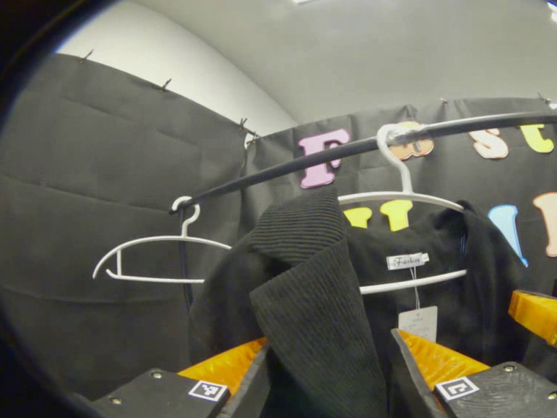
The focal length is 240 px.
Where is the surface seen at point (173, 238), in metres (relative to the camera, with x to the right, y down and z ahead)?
(-0.229, 0.067, 0.464)

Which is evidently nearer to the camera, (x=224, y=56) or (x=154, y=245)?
(x=154, y=245)

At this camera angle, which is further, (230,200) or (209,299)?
(230,200)

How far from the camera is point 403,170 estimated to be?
219 millimetres

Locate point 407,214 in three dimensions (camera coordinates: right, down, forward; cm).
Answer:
(49.0, 2.3, 79.8)

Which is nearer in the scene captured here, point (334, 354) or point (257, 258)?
point (334, 354)

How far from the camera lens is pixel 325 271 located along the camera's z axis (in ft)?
0.448

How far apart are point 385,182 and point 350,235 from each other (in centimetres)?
78.6

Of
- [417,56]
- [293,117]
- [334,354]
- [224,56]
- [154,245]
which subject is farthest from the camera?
[293,117]

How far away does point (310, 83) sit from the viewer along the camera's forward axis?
2.392m

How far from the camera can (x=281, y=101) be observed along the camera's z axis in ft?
9.125

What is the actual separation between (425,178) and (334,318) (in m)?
0.928

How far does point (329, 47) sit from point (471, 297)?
2.555 metres

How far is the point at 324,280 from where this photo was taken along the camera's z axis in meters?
0.133

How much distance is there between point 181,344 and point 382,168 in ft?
3.957

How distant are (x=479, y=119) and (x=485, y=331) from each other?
0.912 feet

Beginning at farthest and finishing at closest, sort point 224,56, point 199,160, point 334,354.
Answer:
1. point 224,56
2. point 199,160
3. point 334,354

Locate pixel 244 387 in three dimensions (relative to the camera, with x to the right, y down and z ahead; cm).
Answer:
(-2.3, 9.2, 7.8)

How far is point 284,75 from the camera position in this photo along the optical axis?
2296 mm

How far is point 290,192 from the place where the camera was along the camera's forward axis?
45.85 inches

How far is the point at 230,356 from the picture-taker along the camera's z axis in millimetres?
109

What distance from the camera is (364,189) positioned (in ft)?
3.156

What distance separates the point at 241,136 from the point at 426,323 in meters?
1.528
